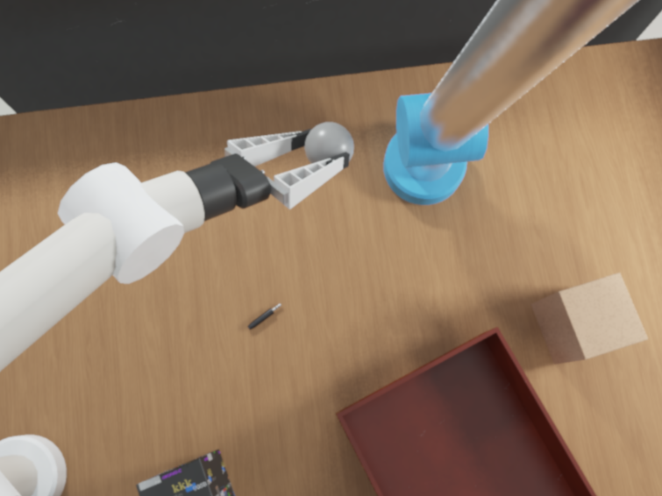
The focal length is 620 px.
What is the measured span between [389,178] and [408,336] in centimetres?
21.6

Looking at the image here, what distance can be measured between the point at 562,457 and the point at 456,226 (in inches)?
12.70

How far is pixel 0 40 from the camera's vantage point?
889mm

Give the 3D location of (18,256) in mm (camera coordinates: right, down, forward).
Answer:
(-424, 11, 835)

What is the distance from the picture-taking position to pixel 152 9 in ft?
2.849

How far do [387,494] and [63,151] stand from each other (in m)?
0.642

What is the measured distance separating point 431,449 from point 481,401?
0.295 feet

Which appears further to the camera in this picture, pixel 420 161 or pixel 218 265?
pixel 218 265

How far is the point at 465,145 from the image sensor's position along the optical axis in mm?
718

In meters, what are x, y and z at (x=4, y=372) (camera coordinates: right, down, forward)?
(-0.423, 0.161, 0.798)

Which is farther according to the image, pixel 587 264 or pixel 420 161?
pixel 587 264

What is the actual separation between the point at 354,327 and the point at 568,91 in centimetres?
47.3

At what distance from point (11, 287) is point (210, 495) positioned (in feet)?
1.018

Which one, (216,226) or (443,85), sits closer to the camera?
(443,85)

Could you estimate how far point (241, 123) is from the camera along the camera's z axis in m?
0.888

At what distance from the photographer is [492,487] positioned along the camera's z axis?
77.2cm

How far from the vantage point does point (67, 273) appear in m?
0.499

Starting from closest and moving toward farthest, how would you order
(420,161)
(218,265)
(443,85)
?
(443,85)
(420,161)
(218,265)

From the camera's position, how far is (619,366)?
0.814 m

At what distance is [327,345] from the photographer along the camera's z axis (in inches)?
32.04

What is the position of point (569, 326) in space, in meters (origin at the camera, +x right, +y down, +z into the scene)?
(0.285, 0.094, 0.734)

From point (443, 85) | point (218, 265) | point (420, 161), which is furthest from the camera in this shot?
point (218, 265)

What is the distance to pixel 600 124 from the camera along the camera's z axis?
2.946 feet
